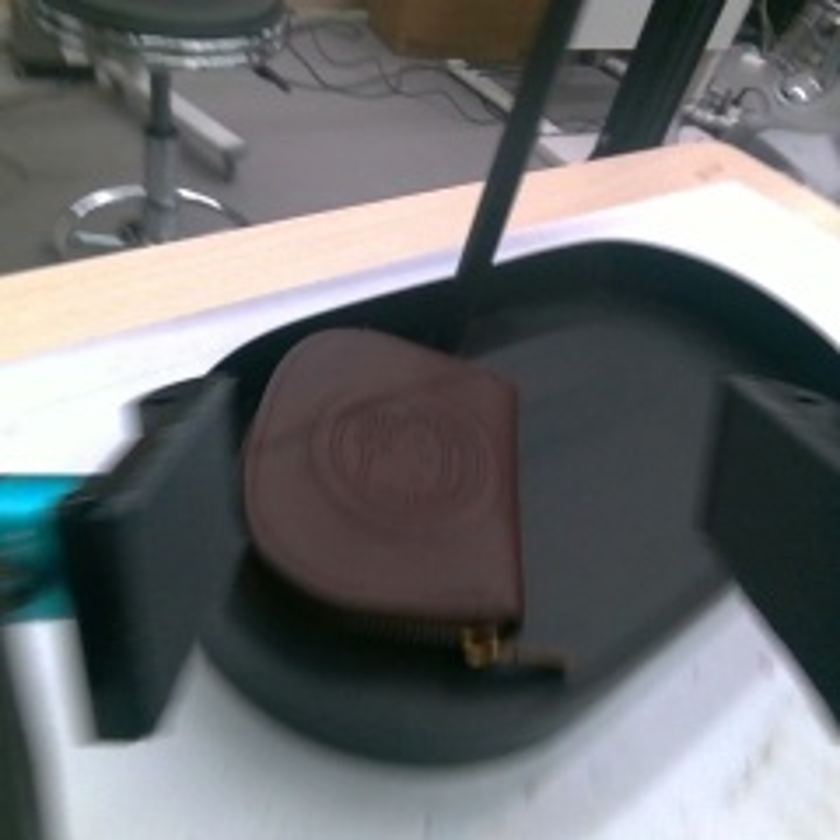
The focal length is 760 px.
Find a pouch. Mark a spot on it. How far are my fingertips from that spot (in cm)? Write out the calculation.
Where the fingertips would meet: at (471, 470), depth ≈ 11.4 cm
Pouch: at (390, 474), depth ≈ 22.5 cm
Forward = object depth - fingertip depth = 22.5 - 11.4 = 11.1 cm
Right of the fingertips ≈ -1.4 cm
Down from the fingertips ≈ 0.8 cm
Total distance = √(forward² + right² + down²) = √(11.1² + (-1.4)² + 0.8²) = 11.2 cm
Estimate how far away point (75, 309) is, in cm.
30.8
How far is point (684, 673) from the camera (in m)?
0.233
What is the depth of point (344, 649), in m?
0.212
